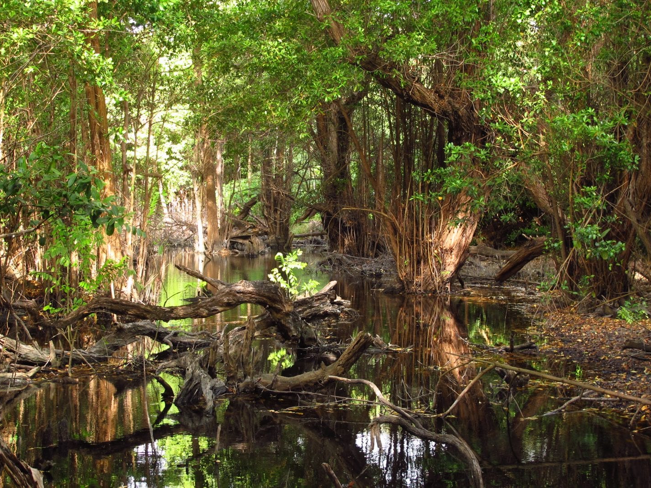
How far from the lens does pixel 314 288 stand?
1381cm

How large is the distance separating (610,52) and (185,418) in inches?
239

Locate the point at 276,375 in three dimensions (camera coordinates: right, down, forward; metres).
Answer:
(-0.52, 1.38, 7.58)

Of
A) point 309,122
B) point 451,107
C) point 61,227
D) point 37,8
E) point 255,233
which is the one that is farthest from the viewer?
point 255,233

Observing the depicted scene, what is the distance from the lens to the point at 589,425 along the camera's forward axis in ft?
20.9

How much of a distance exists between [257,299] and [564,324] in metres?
5.01

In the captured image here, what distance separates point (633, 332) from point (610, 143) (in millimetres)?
2777

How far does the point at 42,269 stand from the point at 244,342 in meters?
4.92

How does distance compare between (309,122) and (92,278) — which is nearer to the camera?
(92,278)

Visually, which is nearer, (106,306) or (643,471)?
(643,471)

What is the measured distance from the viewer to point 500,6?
40.3ft

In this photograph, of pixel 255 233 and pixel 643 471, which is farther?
pixel 255 233

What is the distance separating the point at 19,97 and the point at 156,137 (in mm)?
6324

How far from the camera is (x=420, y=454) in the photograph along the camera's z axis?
227 inches

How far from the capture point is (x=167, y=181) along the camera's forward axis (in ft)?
63.7

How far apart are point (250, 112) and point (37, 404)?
8.77 m

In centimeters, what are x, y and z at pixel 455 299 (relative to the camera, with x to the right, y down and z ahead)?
(275, 119, 1537)

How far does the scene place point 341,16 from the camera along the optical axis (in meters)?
13.0

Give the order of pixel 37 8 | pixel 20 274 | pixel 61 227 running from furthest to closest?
pixel 20 274 → pixel 37 8 → pixel 61 227

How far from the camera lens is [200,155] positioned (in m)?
26.2

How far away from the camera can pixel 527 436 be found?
610 centimetres

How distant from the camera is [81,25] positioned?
8246 millimetres

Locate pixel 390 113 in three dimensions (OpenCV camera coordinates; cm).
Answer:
(161, -323, 1785)
